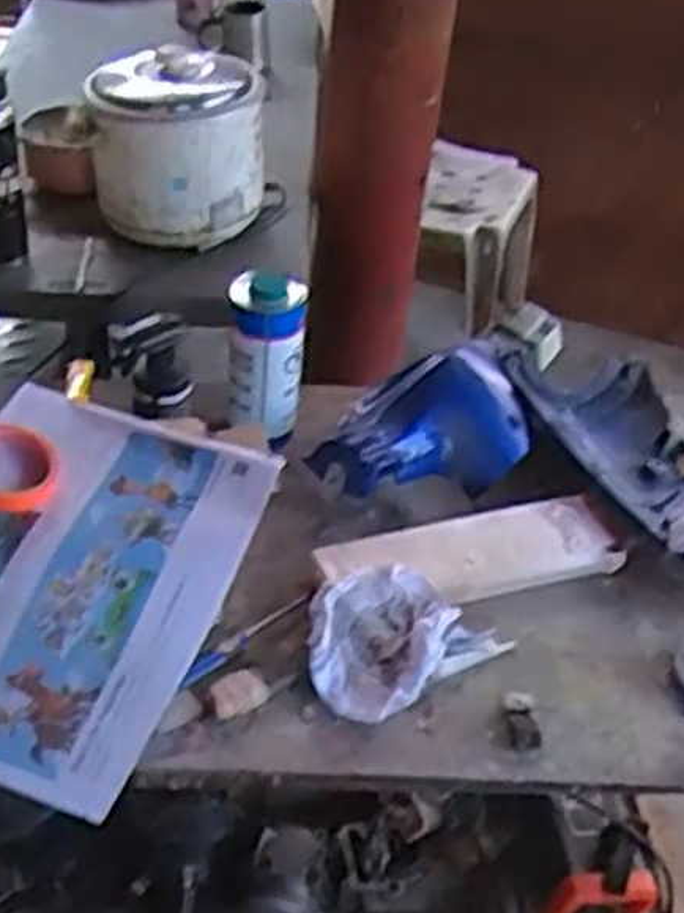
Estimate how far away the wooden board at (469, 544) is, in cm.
117.5
